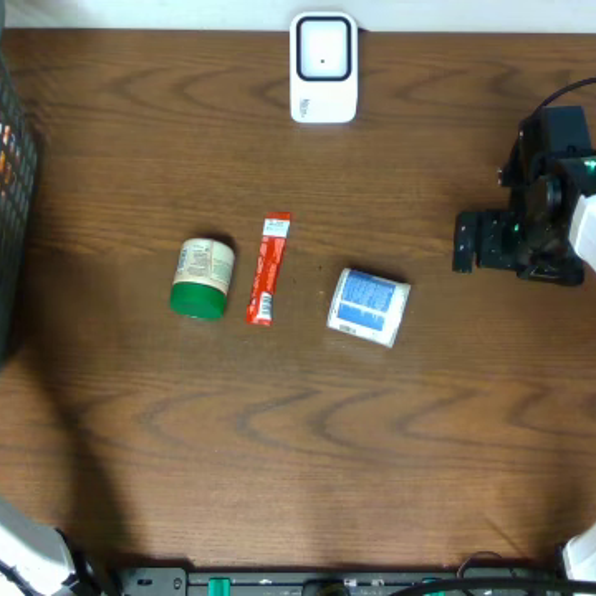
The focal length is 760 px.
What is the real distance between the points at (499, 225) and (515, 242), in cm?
4.0
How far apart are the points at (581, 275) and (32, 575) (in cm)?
61.8
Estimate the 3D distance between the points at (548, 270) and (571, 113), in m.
0.172
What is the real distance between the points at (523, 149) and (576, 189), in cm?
14.0
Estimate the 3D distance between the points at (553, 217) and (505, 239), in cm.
13.4
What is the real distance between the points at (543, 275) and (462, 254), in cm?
8.7
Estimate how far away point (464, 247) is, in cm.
81.2
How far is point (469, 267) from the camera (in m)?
0.814
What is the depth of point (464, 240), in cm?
81.3
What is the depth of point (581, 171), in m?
0.620
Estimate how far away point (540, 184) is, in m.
0.642
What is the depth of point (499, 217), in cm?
80.1
